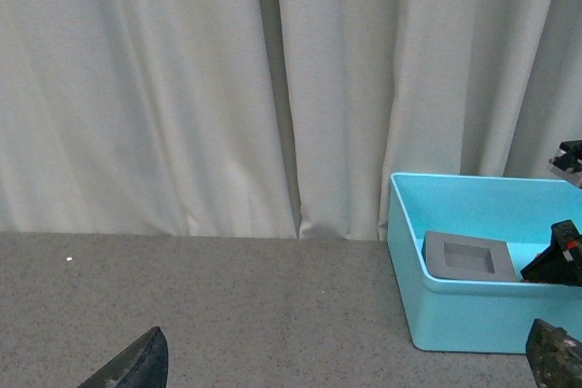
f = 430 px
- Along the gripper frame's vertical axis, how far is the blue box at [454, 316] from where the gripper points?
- 19.3 cm down
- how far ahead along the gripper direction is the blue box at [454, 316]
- roughly 25.8 cm
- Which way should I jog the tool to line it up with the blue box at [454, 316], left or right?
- right
